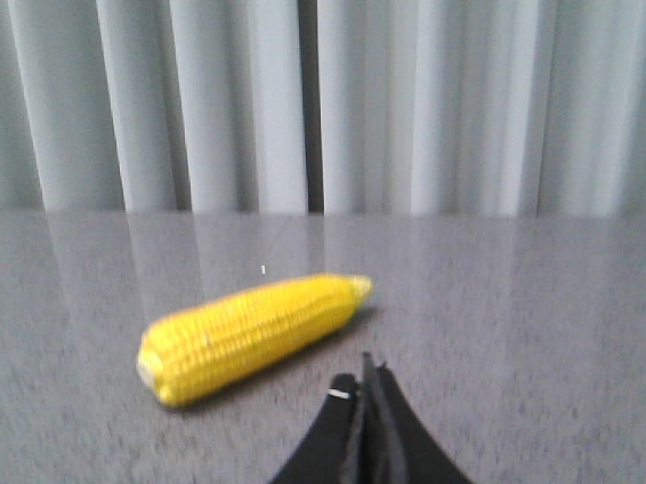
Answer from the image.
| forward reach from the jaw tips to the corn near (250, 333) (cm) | 20.6 |
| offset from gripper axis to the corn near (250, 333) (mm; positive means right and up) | (-68, -91) |
